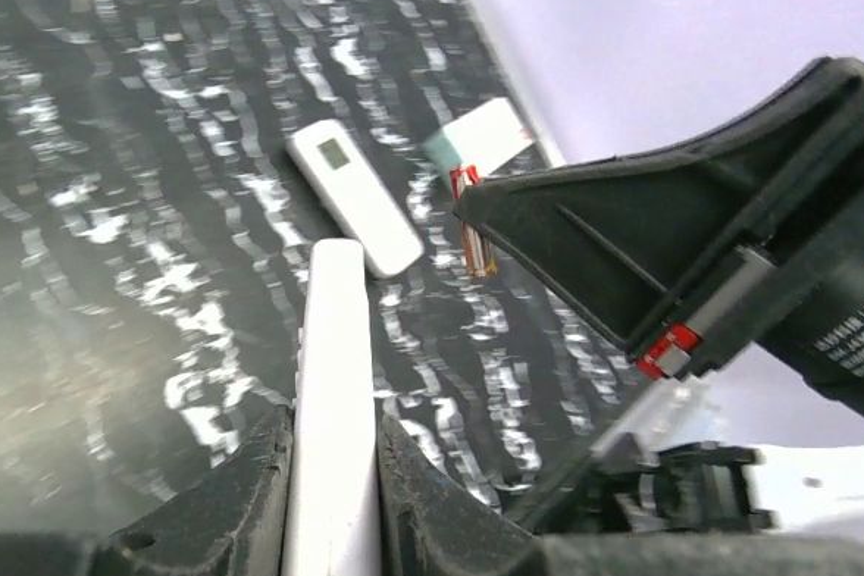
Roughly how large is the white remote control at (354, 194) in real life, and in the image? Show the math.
Actual size ≈ 13.4 cm
Opposite edges: (308, 127), (405, 268)
Apparent size = √((405 - 308)² + (268 - 127)²) = 171 px
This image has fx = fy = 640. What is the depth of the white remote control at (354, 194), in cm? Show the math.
Distance from the camera = focal length × actual size / apparent size = 640 × 13.4 / 171 = 50.2 cm
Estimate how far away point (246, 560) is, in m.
0.079
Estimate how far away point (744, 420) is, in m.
0.761
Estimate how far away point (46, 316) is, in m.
0.356
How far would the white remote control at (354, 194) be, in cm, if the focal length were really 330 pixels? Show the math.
Distance from the camera = focal length × actual size / apparent size = 330 × 13.4 / 171 = 25.9 cm
